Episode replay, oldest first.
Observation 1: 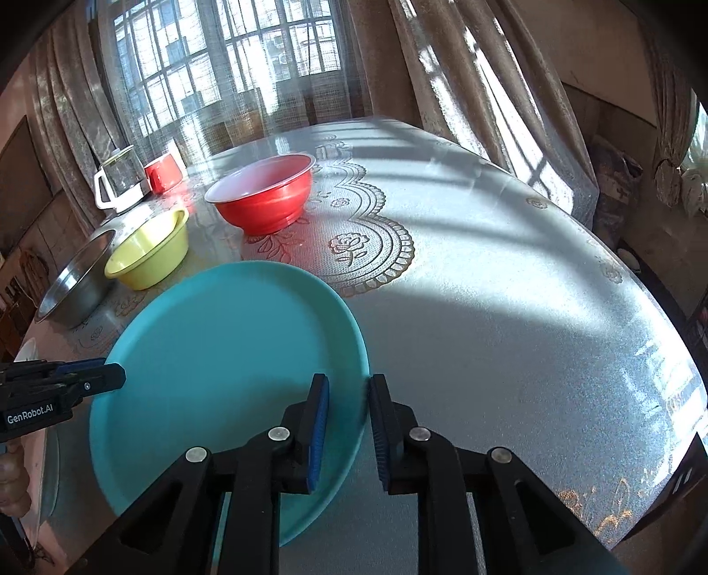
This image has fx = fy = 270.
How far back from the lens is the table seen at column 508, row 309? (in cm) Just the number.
15.2
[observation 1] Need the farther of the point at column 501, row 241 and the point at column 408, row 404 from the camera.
point at column 501, row 241
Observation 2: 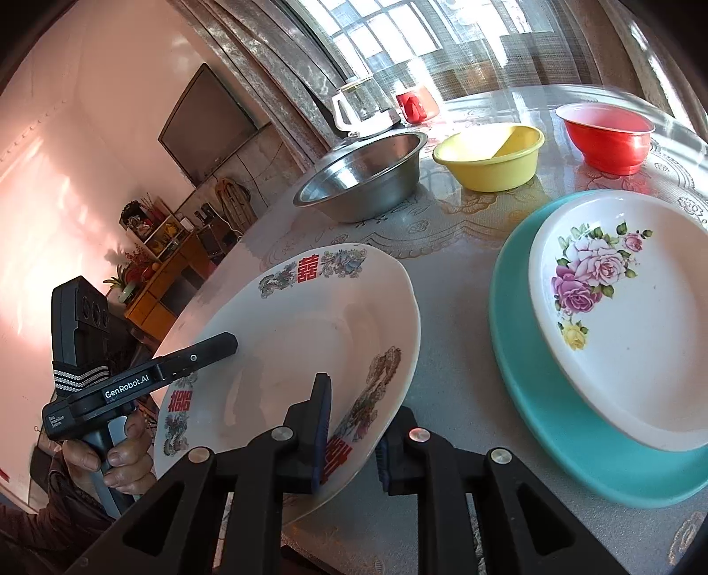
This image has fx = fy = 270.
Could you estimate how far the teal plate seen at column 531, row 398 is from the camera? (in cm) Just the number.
8.8
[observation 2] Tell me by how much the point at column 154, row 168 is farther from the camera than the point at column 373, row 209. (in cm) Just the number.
159.7
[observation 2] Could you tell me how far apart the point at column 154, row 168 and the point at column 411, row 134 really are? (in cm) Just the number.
276.0
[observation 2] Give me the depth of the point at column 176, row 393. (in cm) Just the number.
17.3
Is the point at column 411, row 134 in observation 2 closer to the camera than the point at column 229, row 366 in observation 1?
Nope
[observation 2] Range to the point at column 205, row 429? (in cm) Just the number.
15.8
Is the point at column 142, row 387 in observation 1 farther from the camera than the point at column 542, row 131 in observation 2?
Nope
